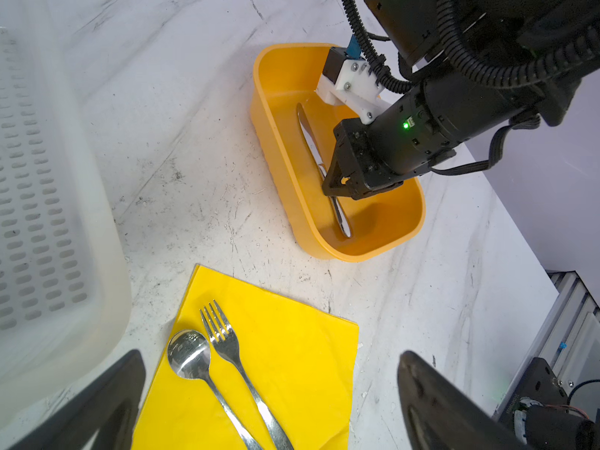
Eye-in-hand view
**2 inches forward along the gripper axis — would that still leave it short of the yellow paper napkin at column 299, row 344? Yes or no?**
Yes

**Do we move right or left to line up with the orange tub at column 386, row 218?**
Right

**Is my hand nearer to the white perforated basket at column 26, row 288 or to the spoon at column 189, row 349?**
The spoon

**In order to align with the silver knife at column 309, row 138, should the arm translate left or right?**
Right

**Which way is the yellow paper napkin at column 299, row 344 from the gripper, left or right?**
Right

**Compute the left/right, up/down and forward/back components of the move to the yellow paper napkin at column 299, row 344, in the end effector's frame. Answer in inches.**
Right: 1.1 inches, then down: 5.6 inches, then forward: 4.9 inches

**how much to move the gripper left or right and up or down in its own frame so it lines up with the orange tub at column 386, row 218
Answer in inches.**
Right: 6.0 inches, then down: 2.3 inches

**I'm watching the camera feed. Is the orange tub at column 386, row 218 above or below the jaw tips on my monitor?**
Above

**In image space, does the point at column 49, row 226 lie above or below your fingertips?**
Above

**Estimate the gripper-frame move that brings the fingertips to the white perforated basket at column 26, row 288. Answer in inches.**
Left: 7.9 inches, then down: 2.0 inches, then forward: 4.0 inches

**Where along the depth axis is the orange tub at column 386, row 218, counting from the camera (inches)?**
Around 13.3 inches

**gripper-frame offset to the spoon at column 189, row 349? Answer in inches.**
Left: 2.8 inches, then down: 3.9 inches, then forward: 3.4 inches

